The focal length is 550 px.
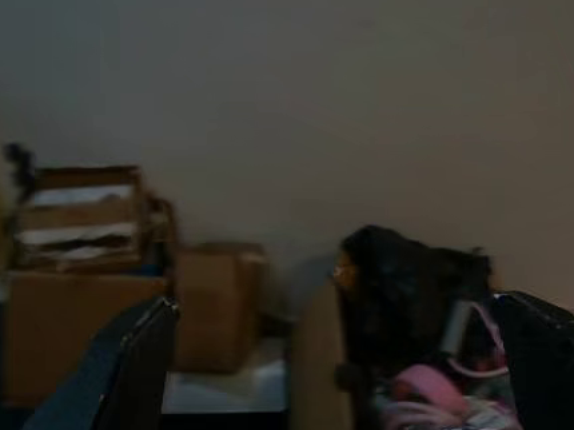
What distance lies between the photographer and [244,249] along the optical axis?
38.60 inches

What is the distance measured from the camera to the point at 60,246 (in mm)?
839

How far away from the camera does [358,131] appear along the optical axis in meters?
0.906

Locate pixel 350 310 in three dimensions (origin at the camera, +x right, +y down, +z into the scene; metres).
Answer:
(0.099, 0.147, 0.838)

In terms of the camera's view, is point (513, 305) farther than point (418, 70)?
No

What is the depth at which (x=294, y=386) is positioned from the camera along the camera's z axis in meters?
0.824

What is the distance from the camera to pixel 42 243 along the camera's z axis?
2.745ft

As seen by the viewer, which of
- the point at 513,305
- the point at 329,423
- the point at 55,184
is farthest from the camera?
the point at 55,184

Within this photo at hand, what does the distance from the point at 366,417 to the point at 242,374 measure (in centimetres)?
28.4

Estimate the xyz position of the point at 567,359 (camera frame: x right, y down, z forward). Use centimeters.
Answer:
(4.3, 2.2, 8.1)

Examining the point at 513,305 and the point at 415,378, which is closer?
the point at 513,305

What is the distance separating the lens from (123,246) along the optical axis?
2.812 feet

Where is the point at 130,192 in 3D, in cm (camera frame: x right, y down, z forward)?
(-25.9, -3.7, 91.6)

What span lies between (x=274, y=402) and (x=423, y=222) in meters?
0.396

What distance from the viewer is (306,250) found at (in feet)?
3.319

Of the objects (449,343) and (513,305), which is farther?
(449,343)

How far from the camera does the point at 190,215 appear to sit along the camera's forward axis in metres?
1.030

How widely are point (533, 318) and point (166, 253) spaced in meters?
0.861

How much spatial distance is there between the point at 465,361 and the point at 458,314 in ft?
0.234

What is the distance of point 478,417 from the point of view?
0.652 meters

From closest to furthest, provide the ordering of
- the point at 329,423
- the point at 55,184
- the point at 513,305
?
1. the point at 513,305
2. the point at 329,423
3. the point at 55,184

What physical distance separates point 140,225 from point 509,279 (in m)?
0.639

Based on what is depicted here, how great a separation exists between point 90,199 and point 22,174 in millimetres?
135
